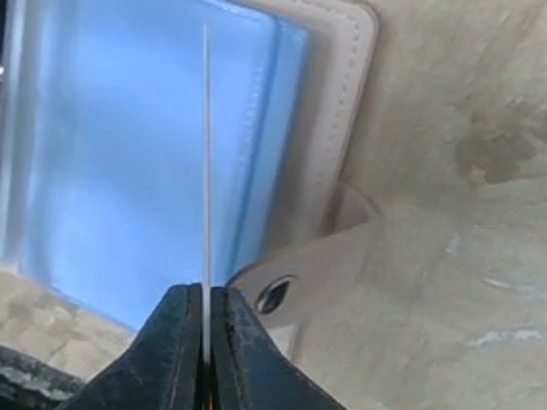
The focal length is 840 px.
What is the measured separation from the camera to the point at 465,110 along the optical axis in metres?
0.178

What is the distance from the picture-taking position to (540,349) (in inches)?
7.59

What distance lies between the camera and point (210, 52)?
18.8 centimetres

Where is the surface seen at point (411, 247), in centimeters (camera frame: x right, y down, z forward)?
(3.1, 1.0, 19.5)

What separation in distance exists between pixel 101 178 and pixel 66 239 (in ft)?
0.076

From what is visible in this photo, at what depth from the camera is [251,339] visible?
0.112m

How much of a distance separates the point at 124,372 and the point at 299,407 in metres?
0.023

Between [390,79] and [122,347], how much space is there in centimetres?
11.4

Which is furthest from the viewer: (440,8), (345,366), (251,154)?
(345,366)

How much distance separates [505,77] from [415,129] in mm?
22

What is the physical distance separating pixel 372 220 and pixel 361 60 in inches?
1.47

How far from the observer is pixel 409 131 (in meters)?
0.184

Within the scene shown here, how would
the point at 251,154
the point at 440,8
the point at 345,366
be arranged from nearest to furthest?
the point at 440,8, the point at 251,154, the point at 345,366

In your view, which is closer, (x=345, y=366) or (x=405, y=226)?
(x=405, y=226)

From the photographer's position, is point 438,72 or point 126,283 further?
point 126,283

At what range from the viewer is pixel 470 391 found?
0.669 ft

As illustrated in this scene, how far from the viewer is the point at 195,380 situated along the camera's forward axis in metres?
0.097

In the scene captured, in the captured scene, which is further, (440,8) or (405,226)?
(405,226)

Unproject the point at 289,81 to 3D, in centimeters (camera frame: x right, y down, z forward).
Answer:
(0.3, -2.7, 18.3)

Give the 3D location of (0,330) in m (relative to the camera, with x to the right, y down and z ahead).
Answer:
(-0.086, 0.039, 0.259)

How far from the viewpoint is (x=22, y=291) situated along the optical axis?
0.816ft

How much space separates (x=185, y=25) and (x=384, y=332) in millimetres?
87

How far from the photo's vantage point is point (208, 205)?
0.652ft
